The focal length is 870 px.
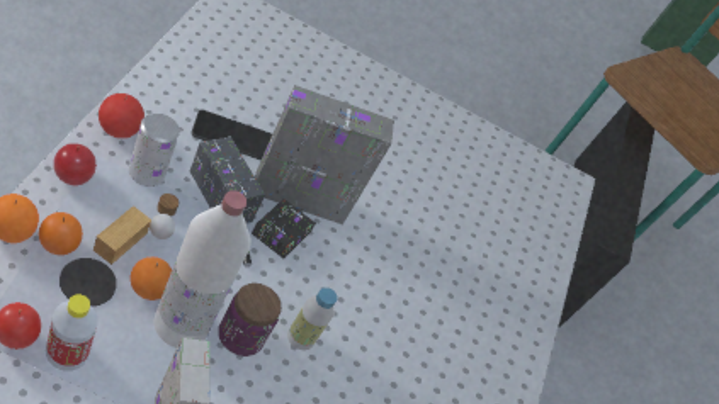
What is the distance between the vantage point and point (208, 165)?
1473 millimetres

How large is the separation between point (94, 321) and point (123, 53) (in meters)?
1.719

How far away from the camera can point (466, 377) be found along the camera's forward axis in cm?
147.9

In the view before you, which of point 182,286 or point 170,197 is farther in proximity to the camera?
point 170,197

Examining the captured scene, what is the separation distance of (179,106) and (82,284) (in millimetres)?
467

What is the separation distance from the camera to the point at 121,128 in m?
1.476

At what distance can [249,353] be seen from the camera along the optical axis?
4.344ft

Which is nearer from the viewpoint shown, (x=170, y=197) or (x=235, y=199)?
(x=235, y=199)

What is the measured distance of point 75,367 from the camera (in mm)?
1198

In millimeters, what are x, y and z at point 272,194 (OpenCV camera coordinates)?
(-155, -14, 1553)

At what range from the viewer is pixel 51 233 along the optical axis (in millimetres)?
1271

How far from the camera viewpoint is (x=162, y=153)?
141.4 centimetres

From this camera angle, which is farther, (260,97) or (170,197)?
(260,97)

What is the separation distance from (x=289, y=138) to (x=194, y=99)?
302mm

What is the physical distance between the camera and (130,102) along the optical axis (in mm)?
1483

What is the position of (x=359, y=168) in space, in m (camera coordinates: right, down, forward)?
(-0.001, -0.056, 1.491)

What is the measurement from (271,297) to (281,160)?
29.1 centimetres
